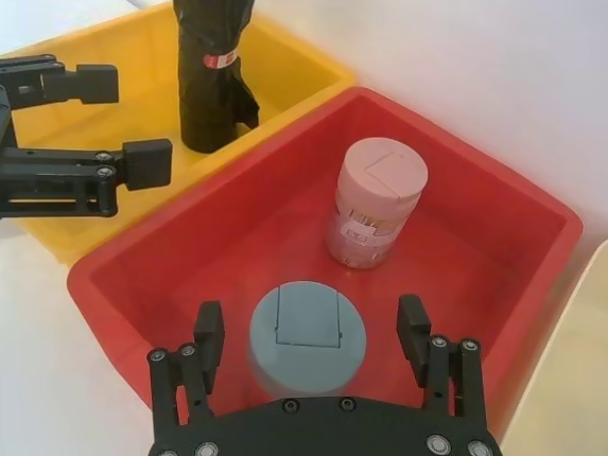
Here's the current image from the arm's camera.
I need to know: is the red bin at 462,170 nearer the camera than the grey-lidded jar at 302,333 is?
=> No
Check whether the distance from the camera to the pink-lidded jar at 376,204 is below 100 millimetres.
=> No
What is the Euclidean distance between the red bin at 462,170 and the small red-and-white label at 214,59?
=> About 182 millimetres
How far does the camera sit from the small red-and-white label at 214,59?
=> About 270 millimetres
